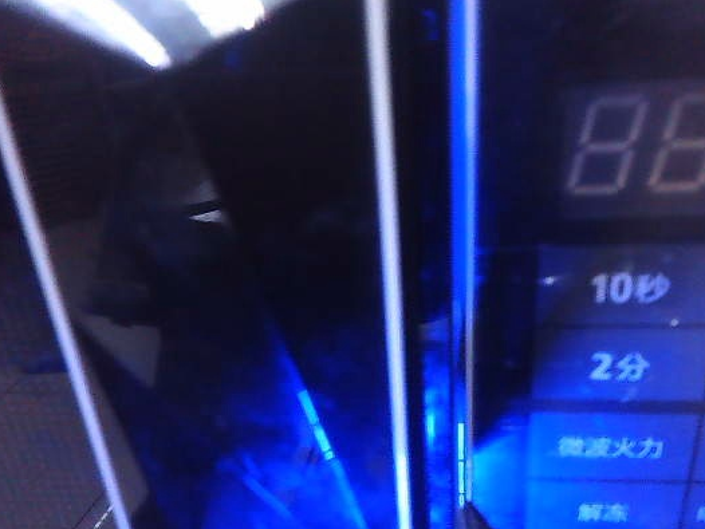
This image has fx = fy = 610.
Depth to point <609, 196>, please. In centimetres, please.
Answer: 8.6 cm, roughly.
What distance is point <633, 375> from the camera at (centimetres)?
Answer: Looks like 9.7 cm.
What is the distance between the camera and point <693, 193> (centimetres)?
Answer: Close to 8.4 cm.
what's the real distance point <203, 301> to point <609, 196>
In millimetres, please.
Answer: It's about 59 mm.
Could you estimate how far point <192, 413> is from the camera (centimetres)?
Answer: Maybe 6.5 cm.
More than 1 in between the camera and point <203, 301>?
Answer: yes
